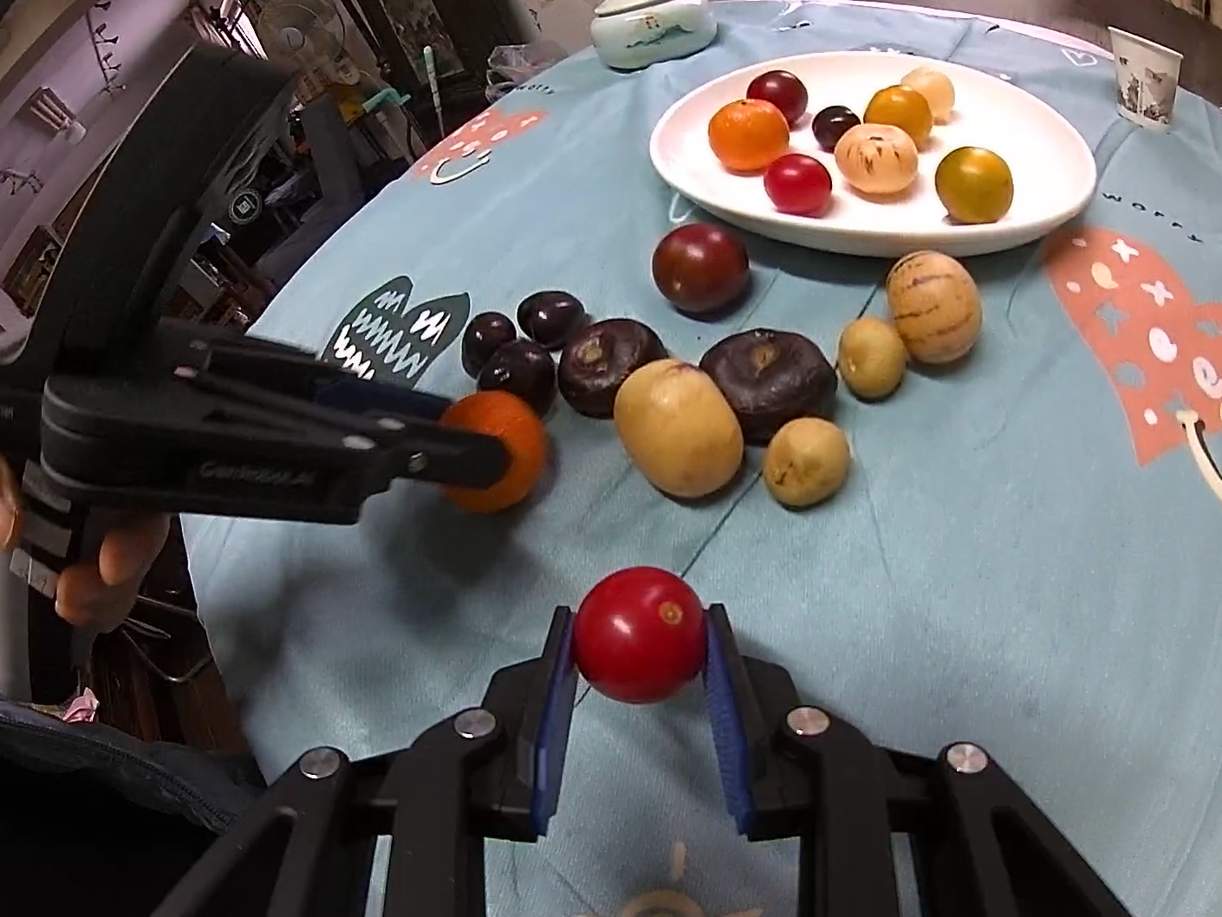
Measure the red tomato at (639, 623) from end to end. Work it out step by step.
Physical size ≈ 3.1 cm
Endpoints: (639, 566), (639, 705)
Apparent size = 705 - 566 = 139 px
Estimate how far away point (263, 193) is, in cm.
268.4
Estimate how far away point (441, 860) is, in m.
0.050
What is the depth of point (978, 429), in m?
0.159
